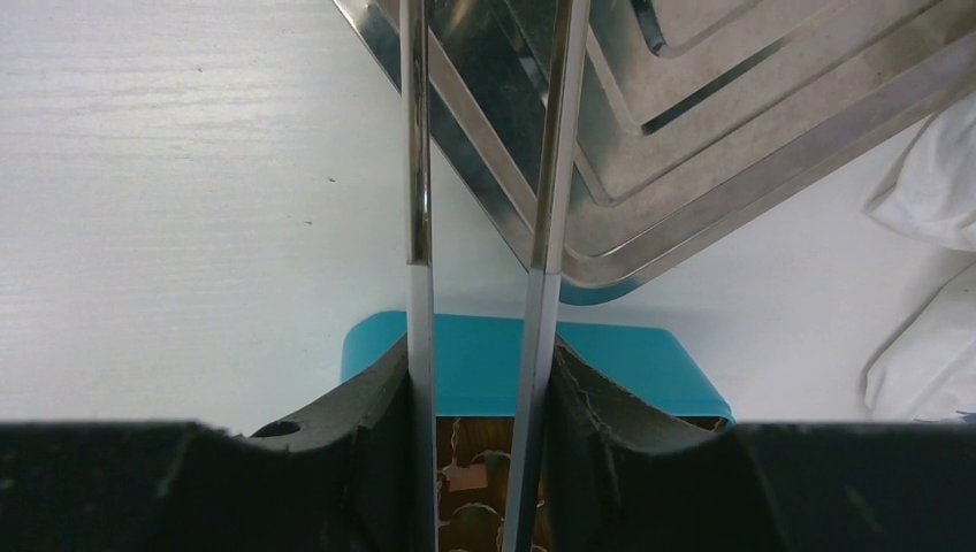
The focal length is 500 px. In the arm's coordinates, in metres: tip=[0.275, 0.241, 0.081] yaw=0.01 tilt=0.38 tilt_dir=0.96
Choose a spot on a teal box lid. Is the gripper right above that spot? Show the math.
Teal box lid: pixel (639, 355)
Where the gripper would land: (442, 226)
Offset right in the image ~ 0.090 m
Offset up in the image ~ -0.070 m
Image right, in the arm's axes = (cos(yaw), sin(yaw)) = (cos(0.01), sin(0.01)) = (1.000, 0.010)
Image up, in the arm's axes = (-sin(yaw), cos(yaw)) = (-0.010, 1.000)
Move = offset right * image right + offset up * image up = 0.090 * (1.000, 0.010) + (-0.070) * (-0.010, 1.000) = (0.091, -0.069) m
Goal = tip + move = (0.275, 0.241) + (0.091, -0.069) = (0.366, 0.172) m
Length of the move = sqrt(0.091**2 + (-0.069)**2) = 0.114 m
Lined up (within 0.02 m)? 0.114 >= 0.02, so no
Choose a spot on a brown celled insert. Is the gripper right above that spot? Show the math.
Brown celled insert: pixel (472, 437)
Where the gripper would land: (442, 226)
Offset right in the image ~ 0.004 m
Offset up in the image ~ -0.092 m
Image right, in the arm's axes = (cos(yaw), sin(yaw)) = (cos(0.01), sin(0.01)) = (1.000, 0.010)
Image up, in the arm's axes = (-sin(yaw), cos(yaw)) = (-0.010, 1.000)
Move = offset right * image right + offset up * image up = 0.004 * (1.000, 0.010) + (-0.092) * (-0.010, 1.000) = (0.005, -0.092) m
Goal = tip + move = (0.275, 0.241) + (0.005, -0.092) = (0.280, 0.149) m
Length of the move = sqrt(0.005**2 + (-0.092)**2) = 0.092 m
Lined up (within 0.02 m)? 0.092 >= 0.02, so no
